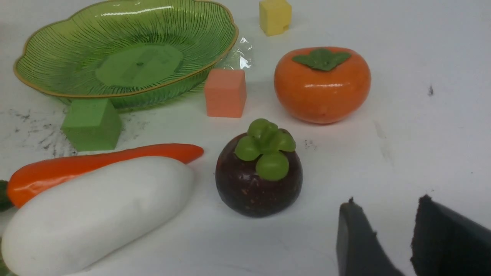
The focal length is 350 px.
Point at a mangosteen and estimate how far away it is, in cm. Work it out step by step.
Position in the image: (258, 171)
Endpoints: (225, 203), (295, 142)
Apparent size = sqrt((295 - 225)^2 + (203 - 142)^2) = 93 px
True size ≈ 6.4 cm
Distance from the camera = focal length * true size / apparent size = 350 * 6.4 / 93 = 24.1 cm
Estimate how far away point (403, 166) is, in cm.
28.7
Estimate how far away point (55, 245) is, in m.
0.199
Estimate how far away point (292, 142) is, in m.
0.234
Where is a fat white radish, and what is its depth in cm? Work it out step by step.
Position in the image: (96, 212)
Endpoints: (76, 178), (116, 248)
Apparent size = sqrt((116 - 76)^2 + (248 - 178)^2) = 81 px
True size ≈ 5.3 cm
Distance from the camera = focal length * true size / apparent size = 350 * 5.3 / 81 = 22.9 cm
